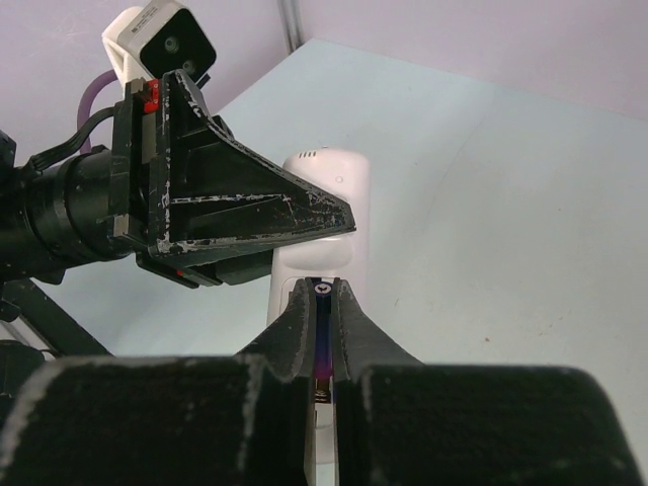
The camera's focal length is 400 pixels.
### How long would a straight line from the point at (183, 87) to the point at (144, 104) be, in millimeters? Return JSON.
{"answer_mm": 23}

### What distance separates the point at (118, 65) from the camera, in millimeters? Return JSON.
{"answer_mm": 215}

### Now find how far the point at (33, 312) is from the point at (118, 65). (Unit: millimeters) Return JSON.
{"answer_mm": 451}

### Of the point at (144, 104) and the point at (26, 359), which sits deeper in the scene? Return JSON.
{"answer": "point at (26, 359)"}

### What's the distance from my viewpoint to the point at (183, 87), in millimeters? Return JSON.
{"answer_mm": 195}

